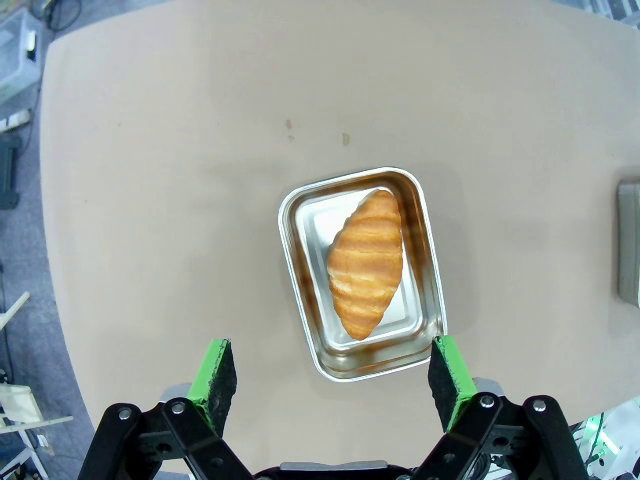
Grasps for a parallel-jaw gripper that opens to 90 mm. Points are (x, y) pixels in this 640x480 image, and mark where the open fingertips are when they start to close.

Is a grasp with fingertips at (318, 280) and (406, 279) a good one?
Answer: Yes

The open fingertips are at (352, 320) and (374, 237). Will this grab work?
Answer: No

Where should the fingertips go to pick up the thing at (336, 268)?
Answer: [[320, 291], [408, 270]]

